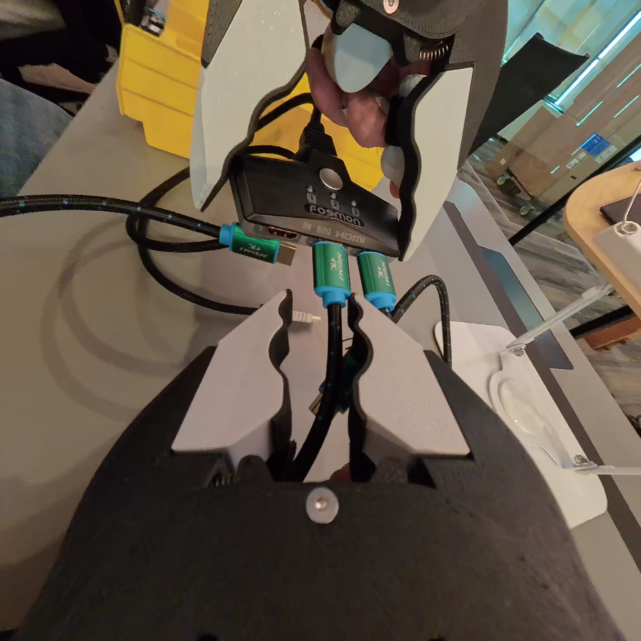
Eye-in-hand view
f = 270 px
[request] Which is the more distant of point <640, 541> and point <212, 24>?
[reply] point <640, 541>
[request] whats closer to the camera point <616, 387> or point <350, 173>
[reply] point <350, 173>
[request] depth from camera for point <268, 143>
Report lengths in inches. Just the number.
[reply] 11.9
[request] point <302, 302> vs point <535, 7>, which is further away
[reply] point <535, 7>
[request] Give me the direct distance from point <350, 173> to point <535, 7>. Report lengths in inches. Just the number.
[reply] 239.9
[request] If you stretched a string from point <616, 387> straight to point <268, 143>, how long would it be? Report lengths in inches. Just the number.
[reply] 111.6
